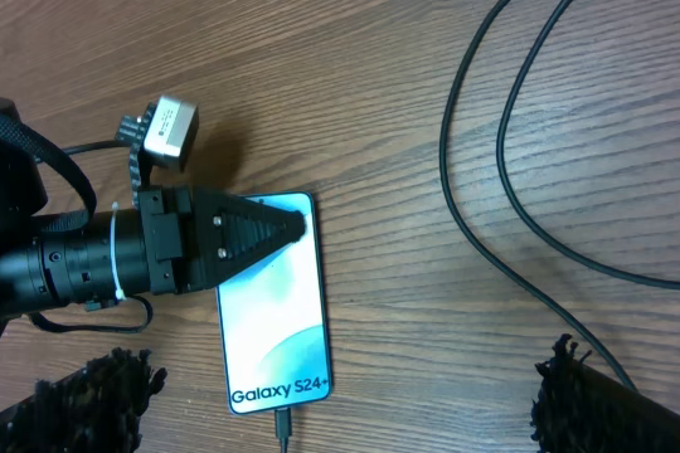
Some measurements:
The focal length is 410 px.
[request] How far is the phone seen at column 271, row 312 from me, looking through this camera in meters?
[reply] approx. 0.318 meters
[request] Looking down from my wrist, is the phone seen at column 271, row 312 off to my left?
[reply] yes
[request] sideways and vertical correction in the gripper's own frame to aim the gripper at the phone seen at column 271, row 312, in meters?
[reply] 0.061 meters to the left; 0.123 meters down
